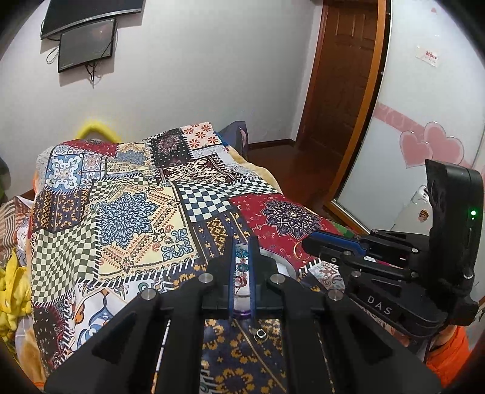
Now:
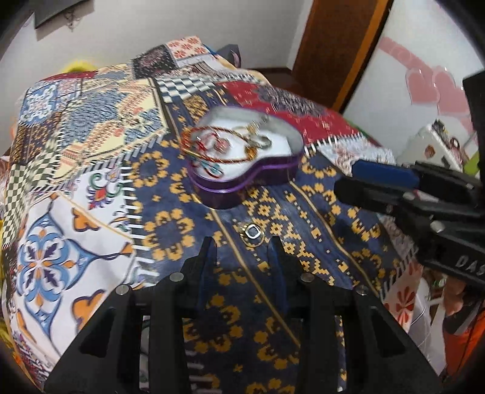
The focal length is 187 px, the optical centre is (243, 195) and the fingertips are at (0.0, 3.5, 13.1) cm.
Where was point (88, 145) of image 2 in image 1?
[130, 254]
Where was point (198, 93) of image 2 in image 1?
[217, 214]
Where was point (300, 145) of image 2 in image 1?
[295, 273]
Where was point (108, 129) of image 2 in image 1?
[146, 243]
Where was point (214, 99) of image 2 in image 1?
[231, 224]
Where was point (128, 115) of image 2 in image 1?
[161, 230]
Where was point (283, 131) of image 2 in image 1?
[284, 263]
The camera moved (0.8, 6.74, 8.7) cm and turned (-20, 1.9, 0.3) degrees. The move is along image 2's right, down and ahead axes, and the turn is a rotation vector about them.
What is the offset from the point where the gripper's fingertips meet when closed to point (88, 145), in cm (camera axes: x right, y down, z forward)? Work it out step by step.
Same point in image 1: (130, 254)
Lens distortion: too large to triangulate
Depth by eye ~ 16.7 cm
Right of the camera ~ -19.4 cm
Down from the camera ~ -6.2 cm
Offset = (right, down, depth) - fingertips = (-19.4, -6.2, 16.7) - (0.0, 3.5, 13.1) = (-19.4, -9.7, 3.6) cm
If I closed now, would that point be between the fingertips? no
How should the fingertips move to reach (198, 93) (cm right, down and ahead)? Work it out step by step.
Same point in image 1: (217, 214)
Lens distortion: too large to triangulate
Depth by eye ~ 23.5 cm
Right of the camera ~ -6.5 cm
Down from the camera ~ -14.7 cm
Offset = (right, down, depth) - fingertips = (-6.5, -14.7, 23.5) - (0.0, 3.5, 13.1) = (-6.5, -18.2, 10.4) cm
If I closed now, would that point be between the fingertips? no
